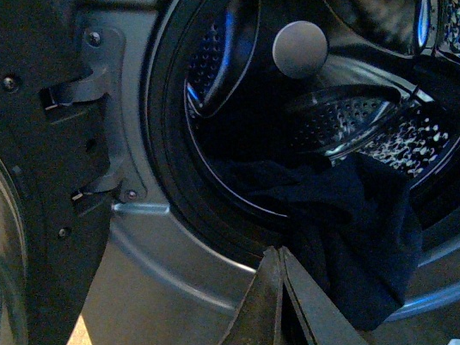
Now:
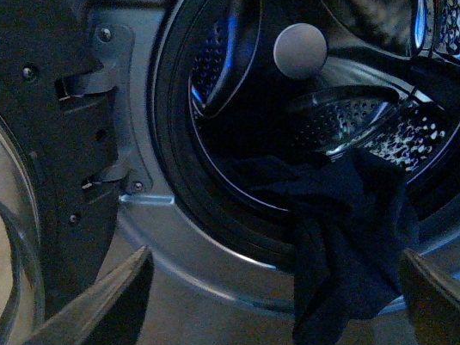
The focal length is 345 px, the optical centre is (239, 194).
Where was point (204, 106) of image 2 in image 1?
[201, 105]
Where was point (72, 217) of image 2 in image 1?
[62, 231]
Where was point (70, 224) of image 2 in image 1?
[60, 238]
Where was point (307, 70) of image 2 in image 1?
[307, 68]
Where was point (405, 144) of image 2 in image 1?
[406, 146]
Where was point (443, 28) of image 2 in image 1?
[447, 26]
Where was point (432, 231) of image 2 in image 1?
[436, 239]
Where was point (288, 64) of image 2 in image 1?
[287, 62]
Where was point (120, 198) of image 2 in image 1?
[114, 207]
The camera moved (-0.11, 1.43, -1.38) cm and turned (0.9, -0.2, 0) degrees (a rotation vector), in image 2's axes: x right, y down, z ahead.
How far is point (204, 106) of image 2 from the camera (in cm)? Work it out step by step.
Same point in image 1: (201, 105)
Lens distortion: small
Corrected for the turn = (201, 105) rotated by (-0.9, 0.2, 0) degrees = (202, 111)
Disparity in y = 111 − 106 = 5 px, too small to triangulate
Depth ≈ 74.3 cm
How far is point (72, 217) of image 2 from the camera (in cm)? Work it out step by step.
Same point in image 1: (62, 231)
Lens distortion: small
Corrected for the turn = (62, 231) rotated by (-0.9, 0.2, 0) degrees = (63, 236)
Disparity in y = 236 − 217 = 19 px
Pixels from centre = 236 − 194 = 42 px
Depth = (focal length × move down − pixels from centre × move ahead) / disparity = (345 × 1.43 − 42 × (-1.38)) / 19 = (493.35 − (-57.96)) / 19 = 551.31 / 19 = 29.0 cm
